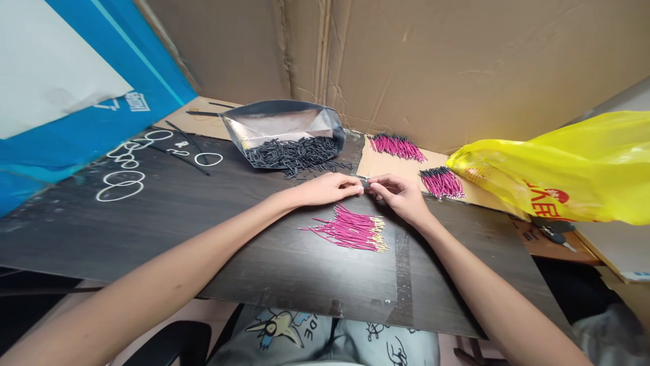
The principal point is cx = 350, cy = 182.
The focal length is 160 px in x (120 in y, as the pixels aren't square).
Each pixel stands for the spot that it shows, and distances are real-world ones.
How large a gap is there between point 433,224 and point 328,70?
479 mm

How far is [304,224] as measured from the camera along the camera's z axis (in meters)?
0.272

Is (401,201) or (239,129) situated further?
(239,129)

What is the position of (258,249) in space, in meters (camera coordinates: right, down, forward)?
(-0.135, 0.131, 0.235)

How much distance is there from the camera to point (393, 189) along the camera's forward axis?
33.2 cm

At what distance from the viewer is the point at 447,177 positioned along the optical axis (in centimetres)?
37.5

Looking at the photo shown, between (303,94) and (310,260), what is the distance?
1.631 feet

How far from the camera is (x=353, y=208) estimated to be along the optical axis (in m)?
0.314

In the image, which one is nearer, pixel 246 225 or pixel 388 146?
pixel 246 225

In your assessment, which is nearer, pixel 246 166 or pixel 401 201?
pixel 401 201

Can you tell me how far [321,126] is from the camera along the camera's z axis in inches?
15.07

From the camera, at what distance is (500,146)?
359 millimetres

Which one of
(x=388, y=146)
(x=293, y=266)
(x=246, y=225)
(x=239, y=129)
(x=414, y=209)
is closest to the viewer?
(x=246, y=225)

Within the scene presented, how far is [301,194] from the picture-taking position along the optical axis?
0.234 metres

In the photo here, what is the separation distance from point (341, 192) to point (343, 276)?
0.160m

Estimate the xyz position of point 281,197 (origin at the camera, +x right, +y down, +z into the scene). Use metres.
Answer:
(-0.097, 0.030, 0.224)

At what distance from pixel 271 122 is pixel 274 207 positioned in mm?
251

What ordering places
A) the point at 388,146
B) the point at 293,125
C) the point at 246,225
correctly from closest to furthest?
the point at 246,225, the point at 293,125, the point at 388,146

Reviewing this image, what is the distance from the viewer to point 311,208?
302 mm

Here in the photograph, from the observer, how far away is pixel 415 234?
0.982ft

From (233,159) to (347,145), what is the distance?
27.0 cm

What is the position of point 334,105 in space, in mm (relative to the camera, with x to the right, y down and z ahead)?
(-44, -273, 433)

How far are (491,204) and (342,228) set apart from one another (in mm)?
363
